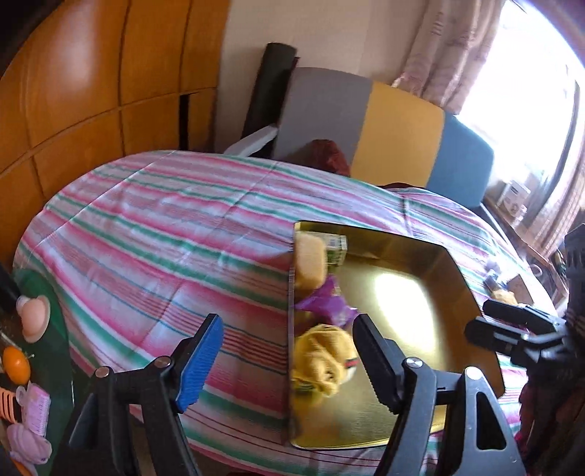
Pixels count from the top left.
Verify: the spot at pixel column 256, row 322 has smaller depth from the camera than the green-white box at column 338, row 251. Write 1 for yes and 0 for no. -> 1
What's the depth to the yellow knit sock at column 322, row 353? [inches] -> 6.8 in
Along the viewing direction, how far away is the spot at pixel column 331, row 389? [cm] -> 16.1 cm
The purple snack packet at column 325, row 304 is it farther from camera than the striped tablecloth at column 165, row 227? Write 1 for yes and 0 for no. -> 0
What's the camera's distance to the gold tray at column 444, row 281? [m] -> 0.320 m
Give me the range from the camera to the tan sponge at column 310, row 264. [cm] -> 24.5 cm
